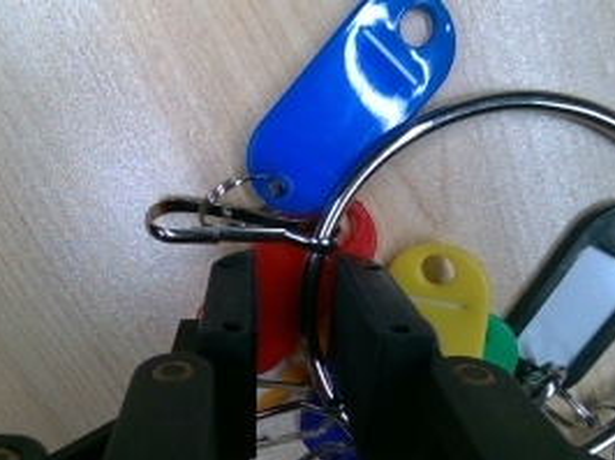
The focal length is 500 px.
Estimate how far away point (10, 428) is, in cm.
12.8
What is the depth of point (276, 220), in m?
0.10
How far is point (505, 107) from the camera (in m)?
0.09
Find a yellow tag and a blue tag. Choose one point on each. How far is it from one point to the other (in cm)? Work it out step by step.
Yellow tag: pixel (435, 271), depth ≈ 10.4 cm
Blue tag: pixel (371, 77), depth ≈ 9.0 cm
Offset across the image ≈ 3.9 cm
Depth offset = 10.4 − 9.0 = 1.4 cm
Distance = √(offset across the image² + depth offset²) = √(3.9² + 1.4²) = 4.1 cm
